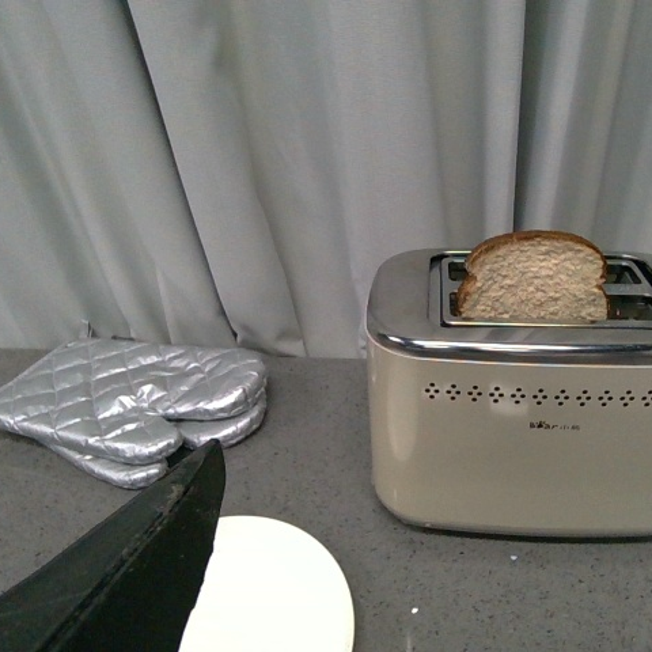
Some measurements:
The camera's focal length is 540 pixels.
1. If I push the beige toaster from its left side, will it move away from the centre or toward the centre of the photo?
away from the centre
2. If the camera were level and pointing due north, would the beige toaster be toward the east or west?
east
